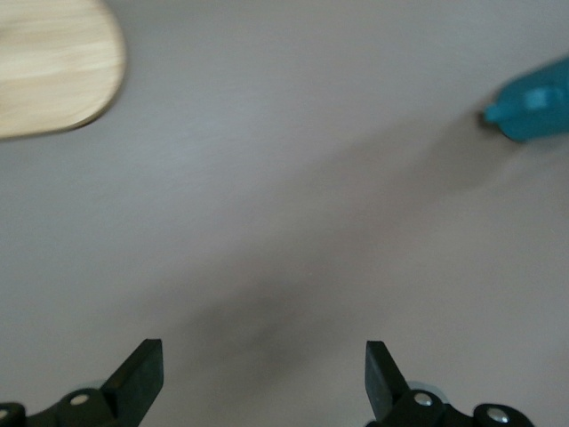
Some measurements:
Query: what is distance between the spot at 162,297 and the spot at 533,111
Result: About 41.2 centimeters.
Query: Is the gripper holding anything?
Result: No, it's empty.
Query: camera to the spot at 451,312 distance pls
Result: The spot at 451,312 sits about 40.5 centimeters away.
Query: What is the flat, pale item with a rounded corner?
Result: A wooden board
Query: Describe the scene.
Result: A plain grey surface is mostly bare, with a soft shadow across it. Part of a light wooden board shows at the top left, and part of a blue-teal object is at the right edge. Two black gripper fingers reach in from the bottom, with nothing between them.
